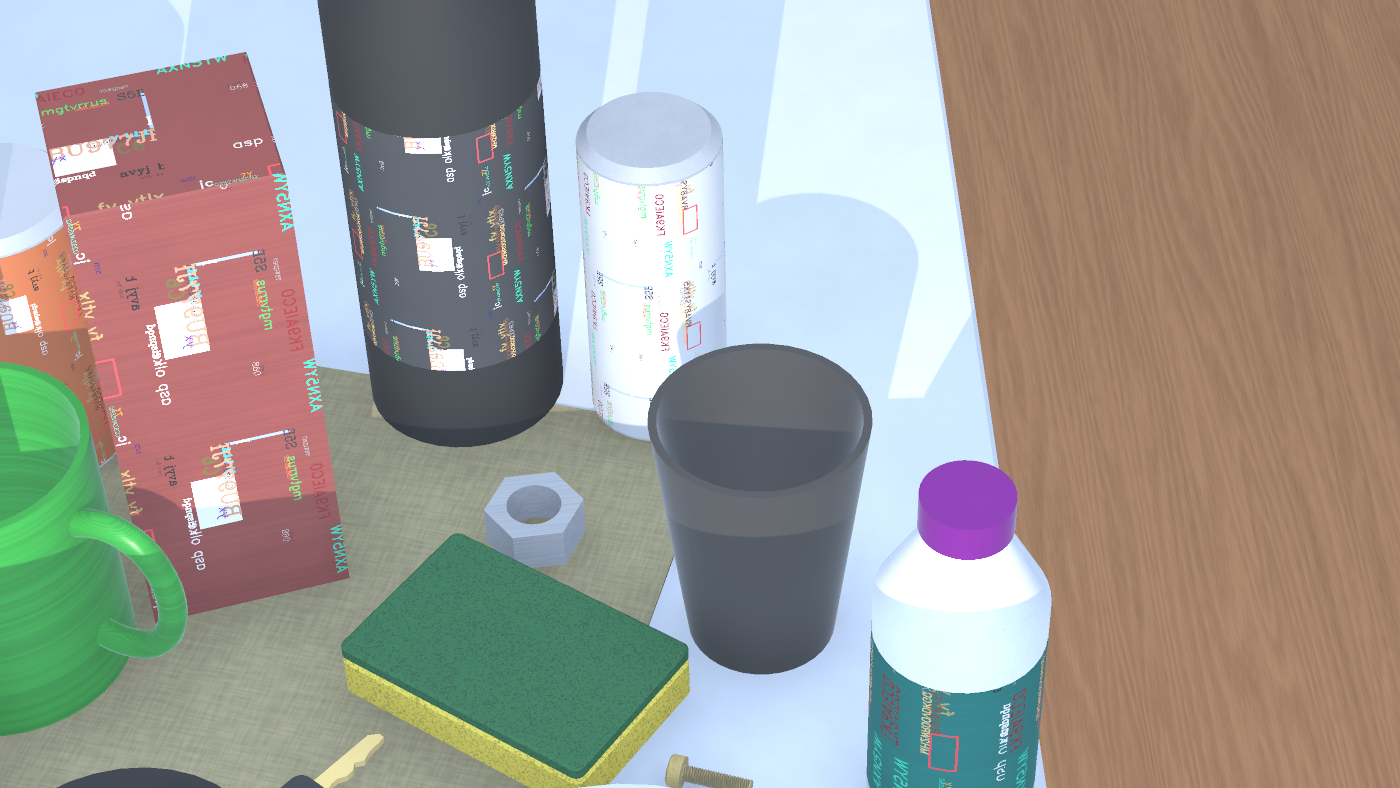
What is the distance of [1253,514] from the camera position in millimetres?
2142

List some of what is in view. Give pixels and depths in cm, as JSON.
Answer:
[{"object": "bolt", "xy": [699, 775], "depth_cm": 93.1}, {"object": "sponge", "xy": [516, 668], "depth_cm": 94.4}]

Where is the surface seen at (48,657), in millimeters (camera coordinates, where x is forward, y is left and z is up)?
(942, 224, -90)

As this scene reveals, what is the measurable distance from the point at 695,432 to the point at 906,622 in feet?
0.47

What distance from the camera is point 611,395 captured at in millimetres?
1047

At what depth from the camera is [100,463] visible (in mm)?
1050

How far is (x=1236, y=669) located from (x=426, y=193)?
46.96 inches

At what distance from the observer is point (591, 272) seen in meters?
1.01

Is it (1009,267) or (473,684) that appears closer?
(473,684)

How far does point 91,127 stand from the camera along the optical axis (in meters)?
0.90

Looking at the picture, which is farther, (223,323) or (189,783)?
(223,323)

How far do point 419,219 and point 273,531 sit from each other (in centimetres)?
12.3

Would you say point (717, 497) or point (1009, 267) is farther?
point (1009, 267)

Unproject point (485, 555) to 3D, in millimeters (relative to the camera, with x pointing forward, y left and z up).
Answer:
(983, 77, -58)

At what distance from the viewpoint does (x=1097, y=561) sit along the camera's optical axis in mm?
2109

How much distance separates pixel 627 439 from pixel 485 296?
89mm

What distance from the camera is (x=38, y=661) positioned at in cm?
94.0

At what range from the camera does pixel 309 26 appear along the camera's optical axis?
4.169 ft
